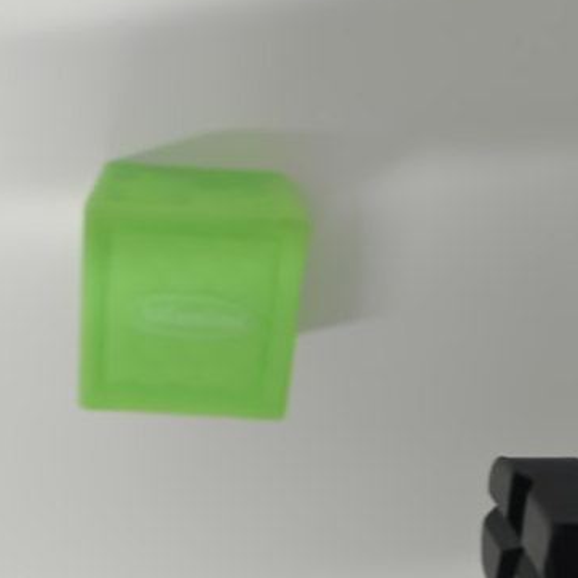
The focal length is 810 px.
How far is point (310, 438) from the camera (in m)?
0.265
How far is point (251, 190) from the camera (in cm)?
21.9
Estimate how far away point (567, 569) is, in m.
0.096
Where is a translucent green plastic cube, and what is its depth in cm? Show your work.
Position in the image: (193, 249)
Edges: (83, 283), (299, 296)
Span in pixels = √((299 − 83)² + (296 − 283)²) = 216 px
Real span ≈ 5.2 cm
Distance from the camera = focal length × real span ÷ span in pixels = 810 × 5.2 ÷ 216 = 19.5 cm
